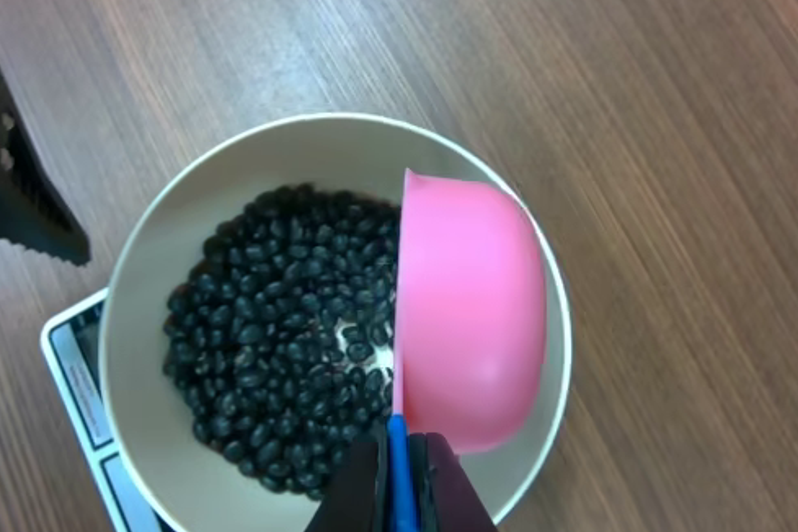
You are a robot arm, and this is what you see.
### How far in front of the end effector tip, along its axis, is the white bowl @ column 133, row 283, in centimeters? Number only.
10.5

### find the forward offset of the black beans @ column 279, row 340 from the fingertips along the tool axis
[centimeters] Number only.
12.7

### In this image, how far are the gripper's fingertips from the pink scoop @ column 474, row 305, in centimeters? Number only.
4.0

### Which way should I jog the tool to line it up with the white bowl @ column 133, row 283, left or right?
left

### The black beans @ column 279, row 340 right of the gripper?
no

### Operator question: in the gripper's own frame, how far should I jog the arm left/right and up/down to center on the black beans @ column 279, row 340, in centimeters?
left 5.6; down 5.7

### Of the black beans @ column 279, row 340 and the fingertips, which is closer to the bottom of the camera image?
the fingertips

